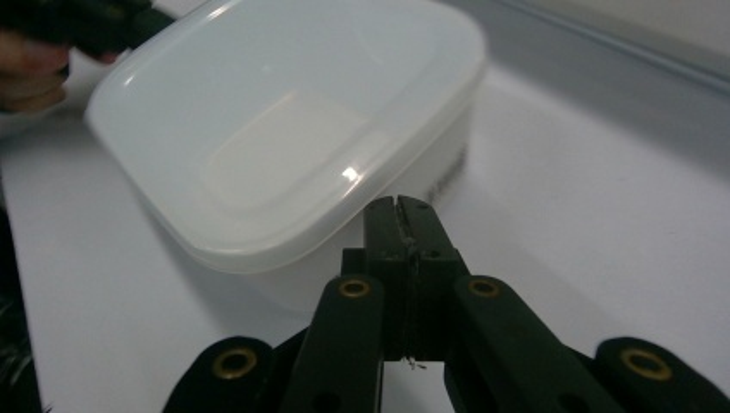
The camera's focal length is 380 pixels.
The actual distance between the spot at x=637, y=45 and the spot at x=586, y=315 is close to 136 mm.
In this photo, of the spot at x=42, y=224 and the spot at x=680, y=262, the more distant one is the spot at x=42, y=224.
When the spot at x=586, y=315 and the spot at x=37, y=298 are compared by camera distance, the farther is the spot at x=37, y=298.
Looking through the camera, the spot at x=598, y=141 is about 162 mm away.
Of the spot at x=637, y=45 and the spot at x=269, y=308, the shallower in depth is the spot at x=269, y=308.
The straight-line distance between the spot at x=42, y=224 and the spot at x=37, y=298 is 46 mm.
